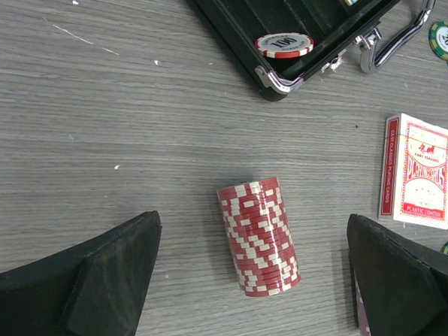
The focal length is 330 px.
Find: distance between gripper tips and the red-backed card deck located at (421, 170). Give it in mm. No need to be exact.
192 mm, roughly.

